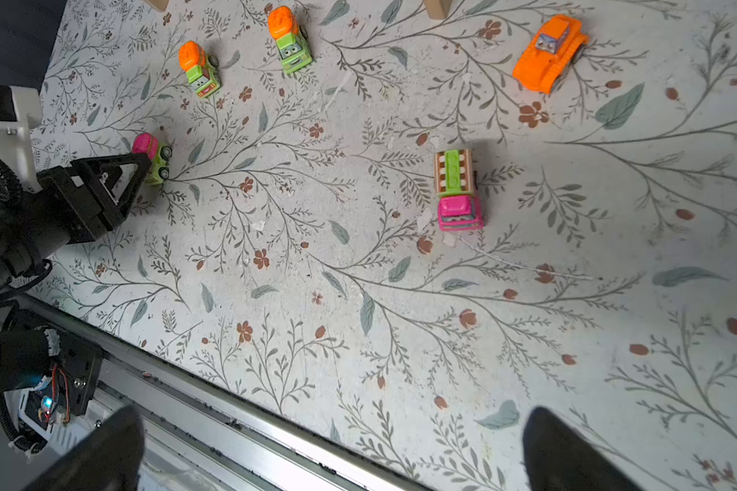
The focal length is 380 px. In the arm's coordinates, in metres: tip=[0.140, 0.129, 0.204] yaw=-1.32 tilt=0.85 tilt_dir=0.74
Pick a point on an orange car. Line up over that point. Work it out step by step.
Orange car: pixel (553, 50)
Going straight down, the gripper lands at: (465, 357)
Offset right in the image ≈ 0.075 m
Offset up in the image ≈ 0.181 m
Image right, in the arm's axes = (cos(yaw), sin(yaw)) = (cos(-1.32), sin(-1.32)) = (0.248, -0.969)
Image up, in the arm's axes = (-sin(yaw), cos(yaw)) = (0.969, 0.248)
Move = offset right × image right + offset up × image up = 0.075 × (0.248, -0.969) + 0.181 × (0.969, 0.248) = (0.194, -0.028) m
Goal = tip + move = (0.140, 0.129) + (0.194, -0.028) = (0.334, 0.101) m
Distance to move = √(0.194² + (-0.028)²) = 0.196 m
Lined up already (within 0.02 m)? 0.196 ≥ 0.02, so no
